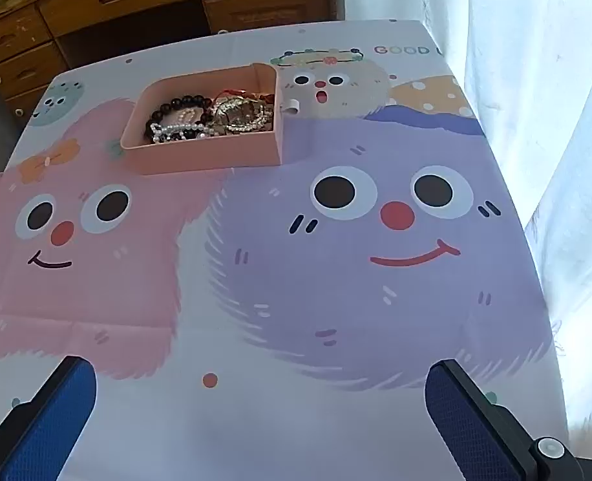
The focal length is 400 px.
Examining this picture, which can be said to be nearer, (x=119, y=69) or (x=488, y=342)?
(x=488, y=342)

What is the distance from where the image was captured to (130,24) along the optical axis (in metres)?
1.061

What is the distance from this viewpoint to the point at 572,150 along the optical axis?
0.797ft

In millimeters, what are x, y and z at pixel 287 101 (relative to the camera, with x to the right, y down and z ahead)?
(-9, -171, 465)

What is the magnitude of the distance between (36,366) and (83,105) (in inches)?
16.21

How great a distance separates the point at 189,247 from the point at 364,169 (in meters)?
0.196

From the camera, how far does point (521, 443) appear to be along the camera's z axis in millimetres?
70

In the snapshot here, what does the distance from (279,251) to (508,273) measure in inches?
8.60

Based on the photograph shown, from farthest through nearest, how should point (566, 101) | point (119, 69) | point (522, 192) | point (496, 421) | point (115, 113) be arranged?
point (119, 69)
point (115, 113)
point (522, 192)
point (566, 101)
point (496, 421)

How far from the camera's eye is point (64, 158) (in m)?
0.474

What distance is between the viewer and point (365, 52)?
1.726ft

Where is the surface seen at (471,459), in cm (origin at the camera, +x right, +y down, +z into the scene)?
(4.5, 5.4, 8.1)

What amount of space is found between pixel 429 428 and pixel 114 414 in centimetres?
26.5

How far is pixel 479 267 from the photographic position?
1.114 ft

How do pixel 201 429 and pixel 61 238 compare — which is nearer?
pixel 201 429

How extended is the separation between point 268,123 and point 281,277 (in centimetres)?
18.0

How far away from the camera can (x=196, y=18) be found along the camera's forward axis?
1041mm

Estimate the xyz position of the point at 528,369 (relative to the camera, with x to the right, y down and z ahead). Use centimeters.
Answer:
(20.3, 10.8, 28.6)

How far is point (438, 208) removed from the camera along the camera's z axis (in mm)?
376

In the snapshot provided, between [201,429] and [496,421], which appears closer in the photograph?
[496,421]

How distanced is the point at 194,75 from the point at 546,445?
0.502 metres

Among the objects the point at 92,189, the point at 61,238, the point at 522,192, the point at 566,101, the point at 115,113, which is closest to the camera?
the point at 566,101

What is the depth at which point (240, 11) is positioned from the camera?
3.239 ft
